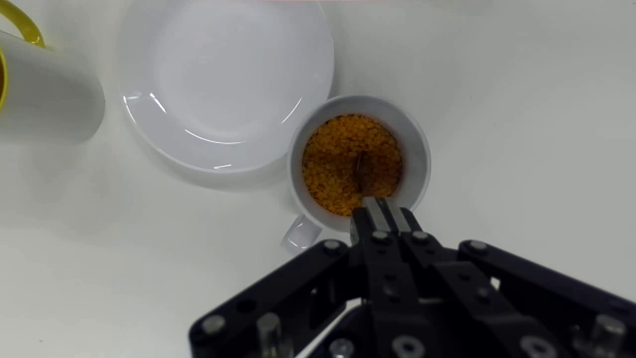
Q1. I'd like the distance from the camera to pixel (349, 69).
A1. about 303 mm

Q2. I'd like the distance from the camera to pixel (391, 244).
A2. about 117 mm

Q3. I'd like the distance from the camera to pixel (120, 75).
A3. about 299 mm

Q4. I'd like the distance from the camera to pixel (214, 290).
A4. about 314 mm

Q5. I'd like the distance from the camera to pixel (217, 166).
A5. about 300 mm

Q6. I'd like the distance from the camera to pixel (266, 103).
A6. about 304 mm

